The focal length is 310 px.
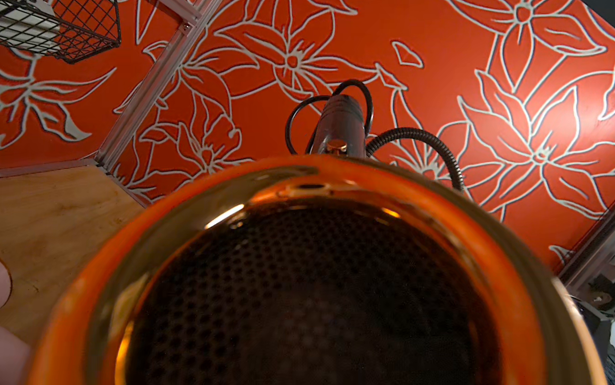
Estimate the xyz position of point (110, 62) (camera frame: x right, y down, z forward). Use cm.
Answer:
(-38.7, -24.0, 58.6)

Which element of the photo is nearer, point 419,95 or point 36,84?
point 36,84

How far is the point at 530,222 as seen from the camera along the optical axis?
2.347ft

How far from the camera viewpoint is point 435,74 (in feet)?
2.21

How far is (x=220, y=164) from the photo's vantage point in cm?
76.4

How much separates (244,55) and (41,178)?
0.46 meters

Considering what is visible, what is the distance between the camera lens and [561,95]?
65.7cm

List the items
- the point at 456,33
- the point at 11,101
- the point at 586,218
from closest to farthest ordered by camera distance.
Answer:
the point at 11,101, the point at 456,33, the point at 586,218

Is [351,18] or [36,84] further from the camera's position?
[351,18]

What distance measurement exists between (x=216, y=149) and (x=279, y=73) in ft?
0.77

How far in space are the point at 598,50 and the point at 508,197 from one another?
35.4cm

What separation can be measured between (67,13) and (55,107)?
178 mm

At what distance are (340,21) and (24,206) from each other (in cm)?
68.0

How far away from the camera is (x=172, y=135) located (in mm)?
762

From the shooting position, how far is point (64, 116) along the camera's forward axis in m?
0.59

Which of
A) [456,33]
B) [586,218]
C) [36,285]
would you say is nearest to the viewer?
[36,285]

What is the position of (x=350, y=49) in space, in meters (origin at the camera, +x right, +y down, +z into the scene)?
(0.100, -0.313, 0.683)

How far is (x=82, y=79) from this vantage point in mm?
561

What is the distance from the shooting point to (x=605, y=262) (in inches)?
27.21

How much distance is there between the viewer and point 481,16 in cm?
64.2

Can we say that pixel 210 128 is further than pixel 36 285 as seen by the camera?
Yes

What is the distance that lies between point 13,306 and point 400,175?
512 millimetres

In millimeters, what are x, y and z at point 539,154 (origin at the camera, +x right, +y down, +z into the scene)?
(526, -83, 685)
